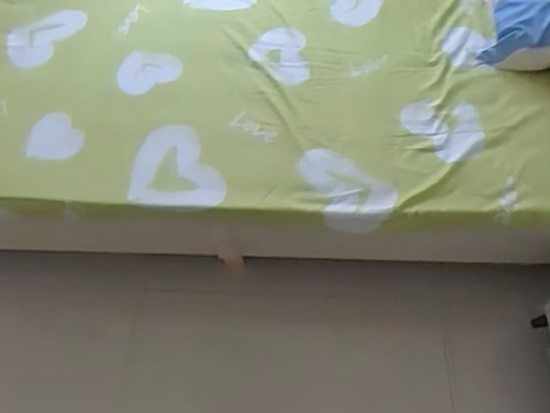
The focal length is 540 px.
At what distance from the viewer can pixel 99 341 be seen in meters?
1.588

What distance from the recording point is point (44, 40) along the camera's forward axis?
51.97 inches

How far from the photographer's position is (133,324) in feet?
5.163

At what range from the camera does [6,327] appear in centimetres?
155.6

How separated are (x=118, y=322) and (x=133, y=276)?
0.197 m

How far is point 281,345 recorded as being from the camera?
153.7 cm

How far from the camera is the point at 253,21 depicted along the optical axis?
51.45 inches

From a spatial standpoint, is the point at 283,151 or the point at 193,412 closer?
the point at 283,151

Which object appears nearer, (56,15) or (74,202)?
(74,202)

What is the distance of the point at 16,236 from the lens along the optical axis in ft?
4.334

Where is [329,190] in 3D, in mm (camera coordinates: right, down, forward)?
(114, -39, 1125)

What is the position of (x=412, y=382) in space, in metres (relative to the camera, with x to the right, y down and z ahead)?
(0.352, 0.433, 1.465)

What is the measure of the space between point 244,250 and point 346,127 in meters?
0.395

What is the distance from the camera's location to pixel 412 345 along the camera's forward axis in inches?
57.55

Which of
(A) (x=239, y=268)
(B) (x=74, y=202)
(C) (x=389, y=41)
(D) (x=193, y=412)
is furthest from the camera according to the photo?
(D) (x=193, y=412)

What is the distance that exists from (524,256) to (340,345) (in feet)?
1.736

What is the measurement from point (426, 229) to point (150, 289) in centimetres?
74.0

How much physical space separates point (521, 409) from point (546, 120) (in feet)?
2.214

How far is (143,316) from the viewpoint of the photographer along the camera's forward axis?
5.096ft

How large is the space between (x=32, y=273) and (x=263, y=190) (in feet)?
2.414

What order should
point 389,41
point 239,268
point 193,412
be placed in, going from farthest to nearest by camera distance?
1. point 193,412
2. point 239,268
3. point 389,41

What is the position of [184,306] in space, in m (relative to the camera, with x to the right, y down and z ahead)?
(-0.240, 0.257, 1.516)

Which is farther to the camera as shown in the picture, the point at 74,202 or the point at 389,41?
the point at 389,41
